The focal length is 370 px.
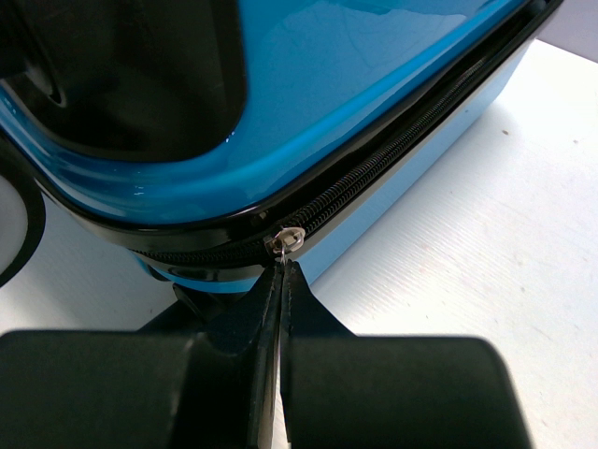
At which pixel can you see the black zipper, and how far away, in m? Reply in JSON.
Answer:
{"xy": [392, 159], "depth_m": 0.175}

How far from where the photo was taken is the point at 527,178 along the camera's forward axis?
13.15 inches

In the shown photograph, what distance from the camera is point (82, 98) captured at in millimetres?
93

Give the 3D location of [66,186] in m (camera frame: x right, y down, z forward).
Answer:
(-0.074, -0.014, 0.118)

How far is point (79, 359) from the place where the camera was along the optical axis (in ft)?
0.109

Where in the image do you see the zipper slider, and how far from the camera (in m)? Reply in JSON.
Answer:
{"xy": [288, 238], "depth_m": 0.140}

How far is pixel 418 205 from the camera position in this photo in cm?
30.8

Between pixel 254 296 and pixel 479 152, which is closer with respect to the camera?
pixel 254 296

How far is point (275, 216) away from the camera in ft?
0.459

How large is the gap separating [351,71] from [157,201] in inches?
3.28

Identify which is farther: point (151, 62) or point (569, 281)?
point (569, 281)

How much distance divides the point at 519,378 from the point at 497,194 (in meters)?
0.157

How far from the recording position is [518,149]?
1.166 feet

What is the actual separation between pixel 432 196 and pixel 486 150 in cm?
9.1

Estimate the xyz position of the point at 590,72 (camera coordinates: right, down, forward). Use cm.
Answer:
(36.0, -19.4, 44.6)

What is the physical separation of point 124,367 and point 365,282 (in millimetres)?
242

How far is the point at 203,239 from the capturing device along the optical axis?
0.420 feet

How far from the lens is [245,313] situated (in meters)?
0.092

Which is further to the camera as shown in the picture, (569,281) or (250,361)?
(569,281)
